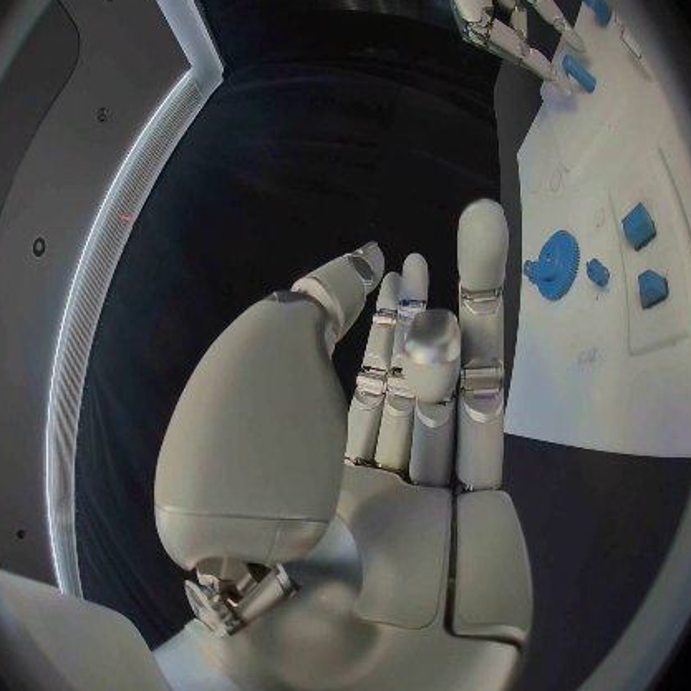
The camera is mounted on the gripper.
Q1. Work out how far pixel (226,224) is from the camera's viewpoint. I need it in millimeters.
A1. The camera is 694 mm from pixel (226,224).

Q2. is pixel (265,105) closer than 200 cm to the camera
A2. yes

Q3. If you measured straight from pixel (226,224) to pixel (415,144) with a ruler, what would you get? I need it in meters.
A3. Around 0.69 m, point to point.

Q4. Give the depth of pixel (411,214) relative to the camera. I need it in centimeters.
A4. 58 cm or so.

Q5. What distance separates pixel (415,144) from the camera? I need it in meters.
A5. Estimated at 0.60 m.

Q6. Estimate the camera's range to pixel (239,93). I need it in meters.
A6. That's 0.91 m.

